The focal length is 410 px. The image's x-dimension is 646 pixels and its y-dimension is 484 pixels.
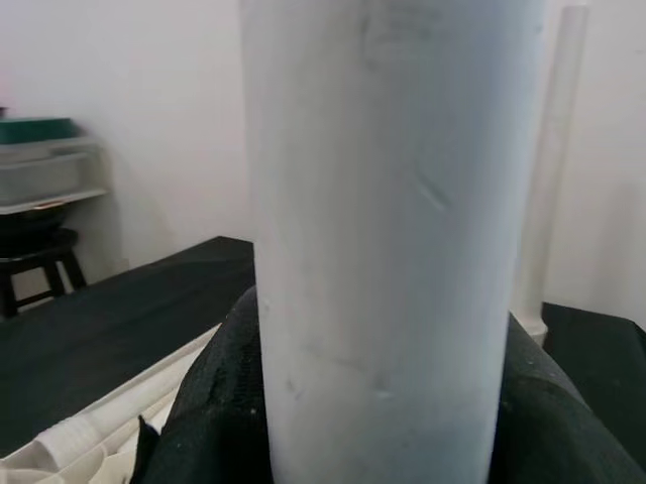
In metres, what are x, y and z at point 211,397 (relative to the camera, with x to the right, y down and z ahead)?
(-0.017, 0.023, 0.061)

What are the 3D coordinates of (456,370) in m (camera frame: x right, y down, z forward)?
(0.018, 0.018, 0.056)

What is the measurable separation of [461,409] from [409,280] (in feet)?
0.065

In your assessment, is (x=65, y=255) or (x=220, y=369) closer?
(x=220, y=369)

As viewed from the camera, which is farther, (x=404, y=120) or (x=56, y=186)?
(x=56, y=186)

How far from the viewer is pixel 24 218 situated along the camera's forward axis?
0.857 meters

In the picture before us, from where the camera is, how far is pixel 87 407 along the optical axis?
0.410m

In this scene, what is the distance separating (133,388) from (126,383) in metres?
0.021

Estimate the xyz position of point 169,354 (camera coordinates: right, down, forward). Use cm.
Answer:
(-19.4, 14.0, 51.0)

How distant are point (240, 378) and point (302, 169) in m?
0.033

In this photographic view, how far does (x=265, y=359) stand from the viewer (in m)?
0.060

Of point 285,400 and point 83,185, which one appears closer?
point 285,400

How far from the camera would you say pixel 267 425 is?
0.197 ft

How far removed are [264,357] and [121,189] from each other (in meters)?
0.935

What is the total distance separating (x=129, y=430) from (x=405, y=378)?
1.236ft

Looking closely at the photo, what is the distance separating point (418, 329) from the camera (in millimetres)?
54

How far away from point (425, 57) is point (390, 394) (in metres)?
0.042

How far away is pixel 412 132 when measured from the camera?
49mm

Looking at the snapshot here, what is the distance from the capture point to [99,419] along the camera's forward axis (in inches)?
14.53

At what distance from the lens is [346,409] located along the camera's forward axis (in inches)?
2.15

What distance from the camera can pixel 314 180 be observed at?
52 mm
